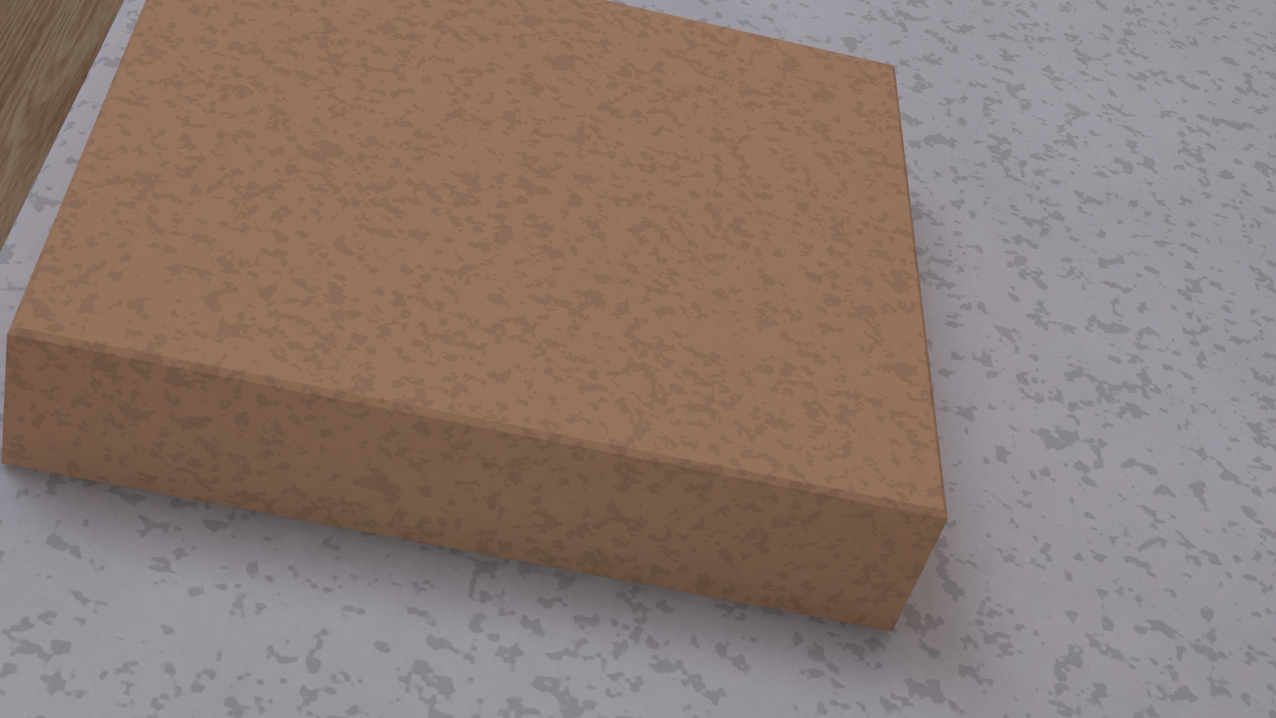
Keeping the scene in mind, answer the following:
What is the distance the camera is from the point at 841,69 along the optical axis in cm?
35.9

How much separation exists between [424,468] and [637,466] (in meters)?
0.029

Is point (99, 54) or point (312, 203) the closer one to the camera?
point (312, 203)

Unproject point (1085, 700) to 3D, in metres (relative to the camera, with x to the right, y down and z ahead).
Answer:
(0.066, 0.050, 0.295)

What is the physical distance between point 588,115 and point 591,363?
6.1 cm

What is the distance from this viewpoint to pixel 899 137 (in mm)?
347

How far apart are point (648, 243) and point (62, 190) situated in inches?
3.80

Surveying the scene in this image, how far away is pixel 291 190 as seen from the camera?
0.297m

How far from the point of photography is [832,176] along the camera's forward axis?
0.333 m

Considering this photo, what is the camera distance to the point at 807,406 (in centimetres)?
28.8

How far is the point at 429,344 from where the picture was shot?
0.279 m

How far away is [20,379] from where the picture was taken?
0.267 m

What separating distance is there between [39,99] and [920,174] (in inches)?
46.65

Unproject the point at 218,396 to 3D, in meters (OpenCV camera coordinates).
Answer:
(-0.056, 0.005, 0.268)

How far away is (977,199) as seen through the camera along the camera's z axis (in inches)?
15.21

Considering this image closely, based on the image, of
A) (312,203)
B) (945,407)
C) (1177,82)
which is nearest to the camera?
(312,203)

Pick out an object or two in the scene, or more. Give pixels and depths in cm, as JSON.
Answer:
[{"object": "box", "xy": [500, 293], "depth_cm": 29.1}]

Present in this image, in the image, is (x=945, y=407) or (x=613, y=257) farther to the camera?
(x=945, y=407)
